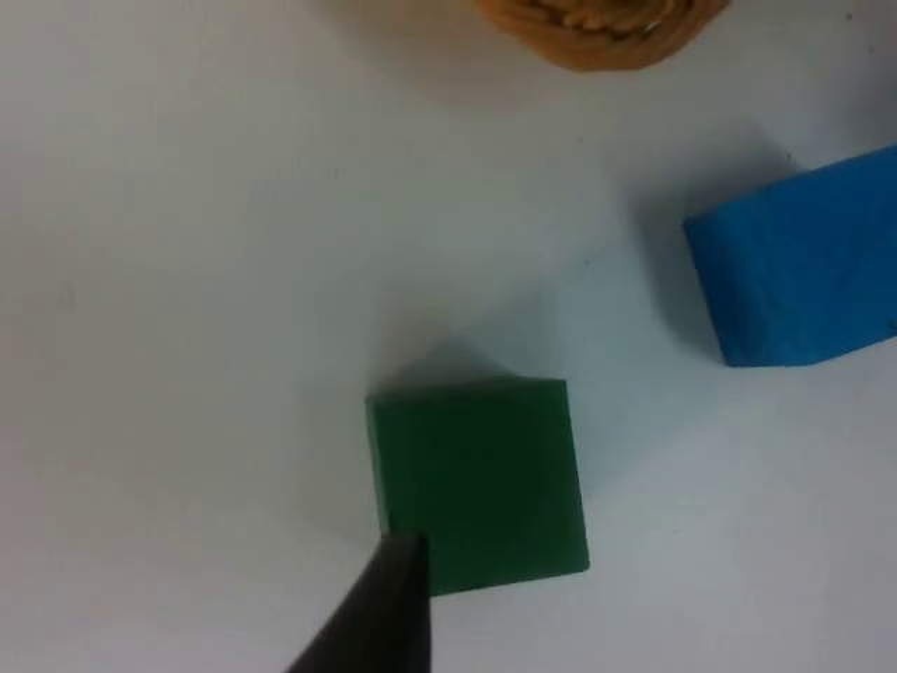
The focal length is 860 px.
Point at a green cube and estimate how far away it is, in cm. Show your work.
Location: (477, 477)
Opposite edges: (464, 385), (491, 585)
Apparent size = √((491 − 464)² + (585 − 385)²) = 202 px
Physical size ≈ 5.0 cm
Distance = focal length × physical size / apparent size = 860 × 5.0 / 202 = 21.3 cm
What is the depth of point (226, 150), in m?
0.259
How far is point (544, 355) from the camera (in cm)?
26.9
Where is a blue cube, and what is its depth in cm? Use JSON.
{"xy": [798, 260], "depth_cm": 23.0}
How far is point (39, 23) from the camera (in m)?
0.254
